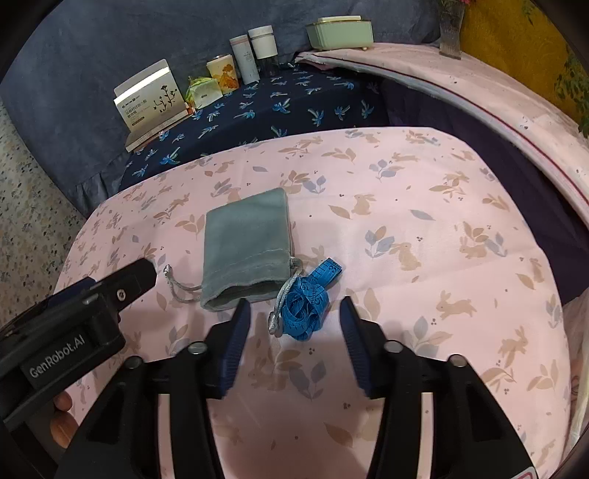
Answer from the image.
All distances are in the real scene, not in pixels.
Pixel column 168, row 308 lies at a distance from pixel column 195, row 88 of about sixty-six centimetres.
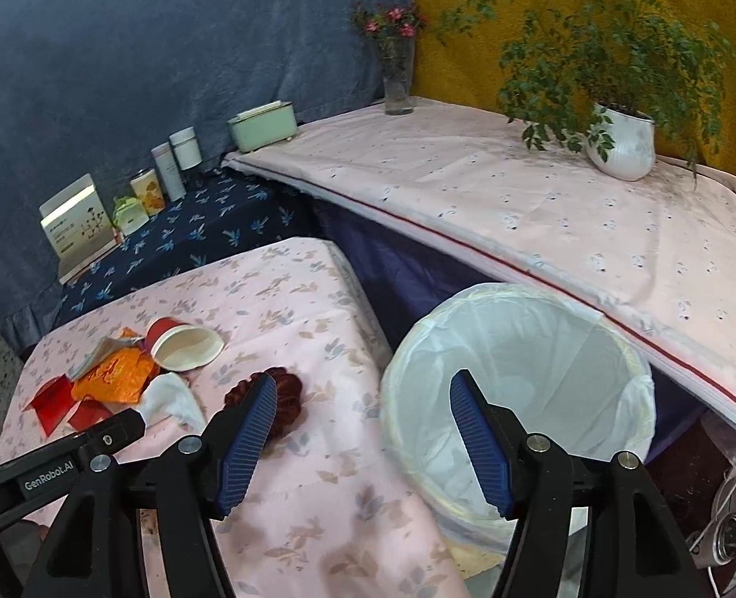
Pixel column 106, row 146 lies at a distance from pixel column 360, row 532 of about one hundred ten centimetres.
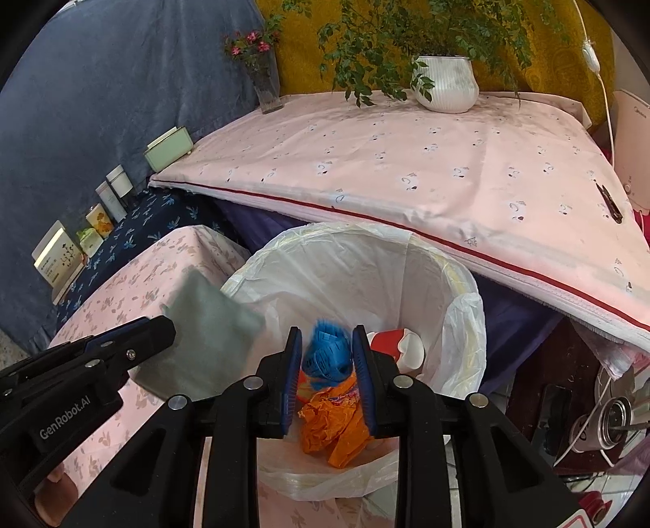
Pixel column 492, row 122 lies at a distance from pixel column 511, row 118 of about eight centimetres.
